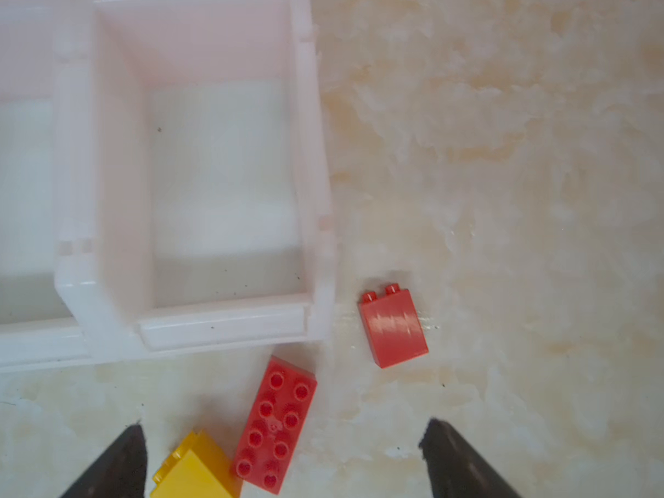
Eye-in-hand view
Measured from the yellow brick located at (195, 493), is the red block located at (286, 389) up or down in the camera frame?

up

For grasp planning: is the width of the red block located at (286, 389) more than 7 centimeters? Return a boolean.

false

